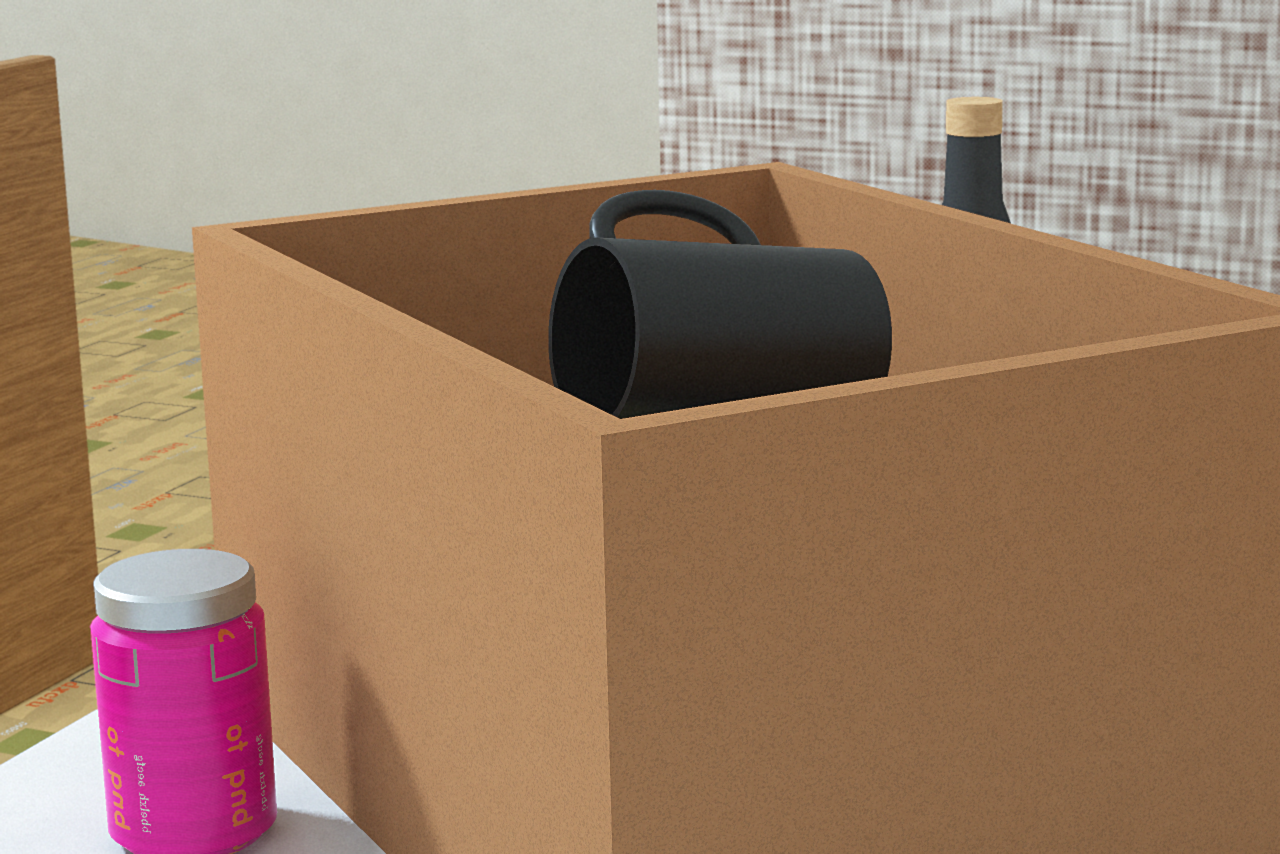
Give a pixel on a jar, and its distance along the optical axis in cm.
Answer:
(183, 703), 96.9 cm

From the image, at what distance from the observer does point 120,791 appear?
0.99m

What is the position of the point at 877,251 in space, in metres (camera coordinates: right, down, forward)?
(0.108, -0.080, 1.147)

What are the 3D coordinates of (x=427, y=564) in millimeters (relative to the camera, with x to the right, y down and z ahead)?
(-77, 50, 911)

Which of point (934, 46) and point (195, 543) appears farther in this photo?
point (195, 543)

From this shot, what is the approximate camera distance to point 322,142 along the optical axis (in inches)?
217.74

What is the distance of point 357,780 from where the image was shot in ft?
3.33

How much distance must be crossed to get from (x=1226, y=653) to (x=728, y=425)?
0.23 meters

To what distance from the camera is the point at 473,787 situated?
90.2cm

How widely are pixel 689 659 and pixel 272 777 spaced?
0.903 ft

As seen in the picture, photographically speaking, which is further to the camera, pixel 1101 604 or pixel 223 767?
pixel 223 767

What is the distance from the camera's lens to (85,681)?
10.473 ft

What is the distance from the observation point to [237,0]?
18.321 ft

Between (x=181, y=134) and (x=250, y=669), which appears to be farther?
(x=181, y=134)

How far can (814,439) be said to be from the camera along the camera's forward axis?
802 millimetres

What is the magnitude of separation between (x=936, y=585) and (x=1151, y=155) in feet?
2.57

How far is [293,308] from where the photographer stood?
1.00 metres

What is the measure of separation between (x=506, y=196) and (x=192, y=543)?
2652 millimetres
